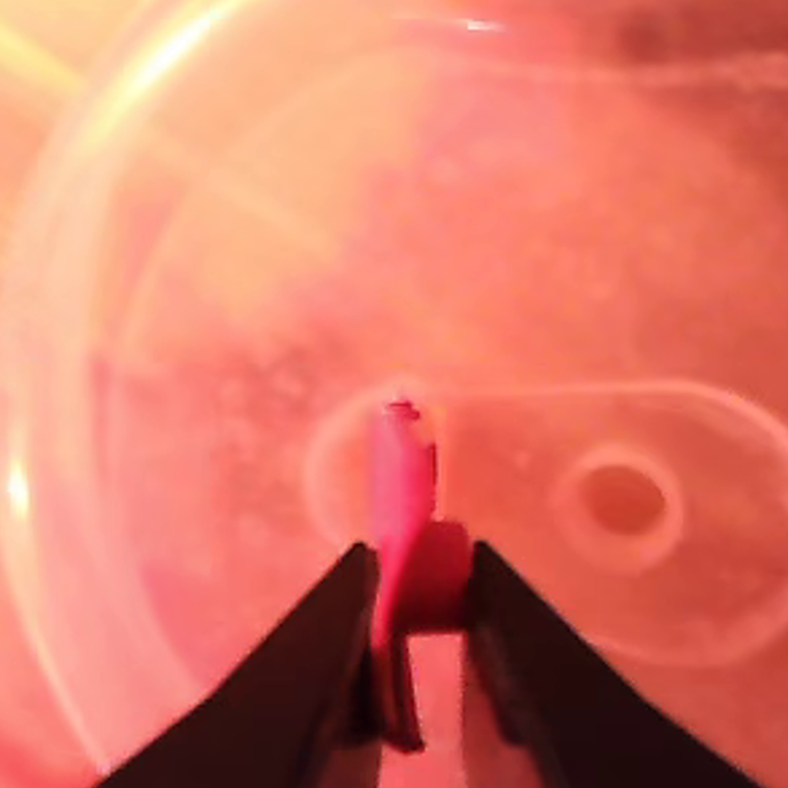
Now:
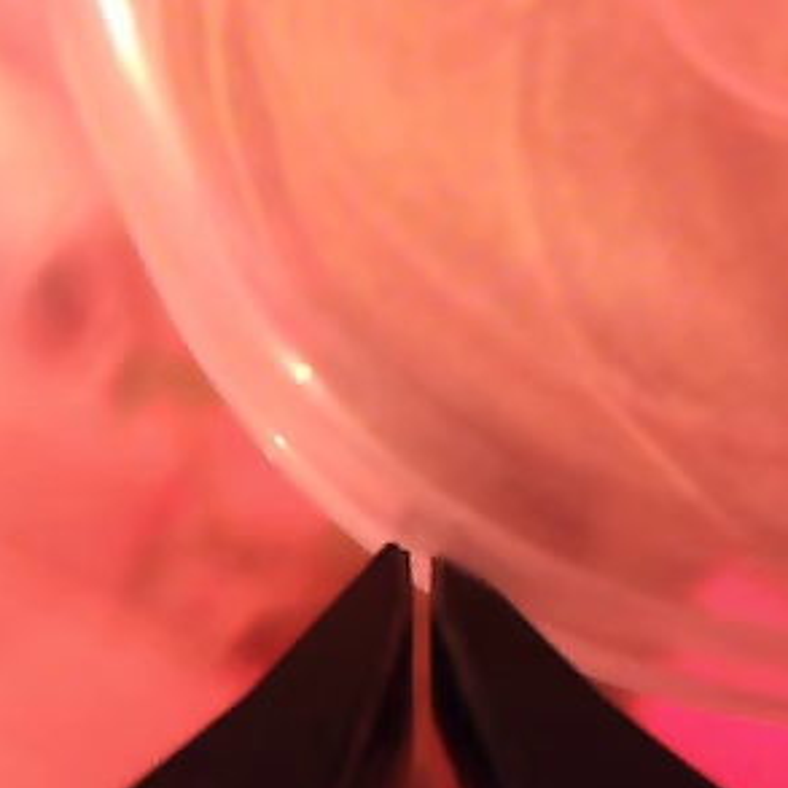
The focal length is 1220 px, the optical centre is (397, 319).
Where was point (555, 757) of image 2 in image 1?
on the gripper
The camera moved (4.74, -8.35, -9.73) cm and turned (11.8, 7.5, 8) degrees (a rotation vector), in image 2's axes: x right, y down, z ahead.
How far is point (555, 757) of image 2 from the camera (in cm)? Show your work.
Same point in image 1: it moves with the camera, so can't triangulate
Estimated depth ≈ 8.7 cm
